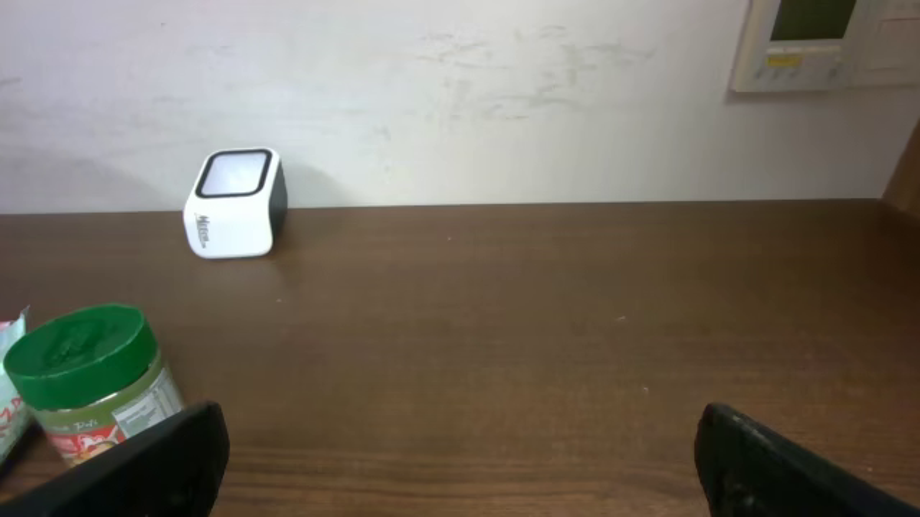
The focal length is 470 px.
### In order to align with the jar @ (88, 372), should the arm translate left or right?
[A] right [B] left
B

### how far is the jar @ (88, 372) in front of gripper along the direction its pointing
[A] 196 mm [B] 122 mm [C] 76 mm
B

